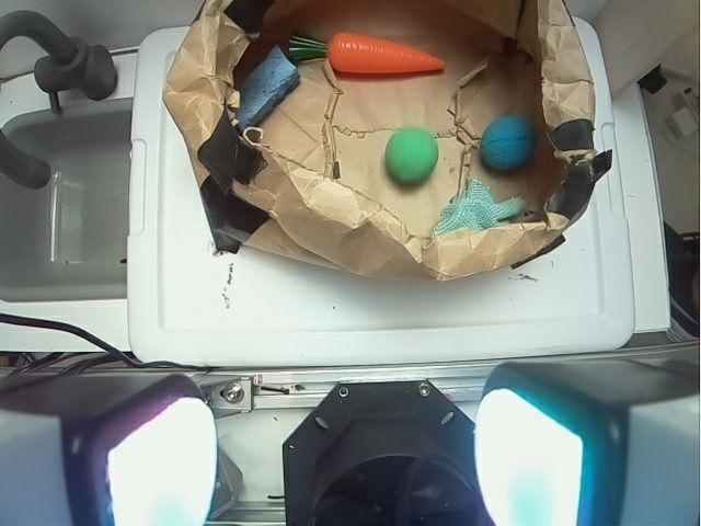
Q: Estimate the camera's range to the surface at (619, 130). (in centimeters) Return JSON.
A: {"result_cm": 29.8}
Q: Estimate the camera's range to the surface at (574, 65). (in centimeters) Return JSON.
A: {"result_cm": 19.6}
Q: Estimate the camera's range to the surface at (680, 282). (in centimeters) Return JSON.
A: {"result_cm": 28.8}
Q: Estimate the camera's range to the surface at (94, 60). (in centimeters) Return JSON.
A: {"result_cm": 28.0}
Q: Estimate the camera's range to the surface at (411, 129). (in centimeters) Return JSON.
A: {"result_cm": 27.7}
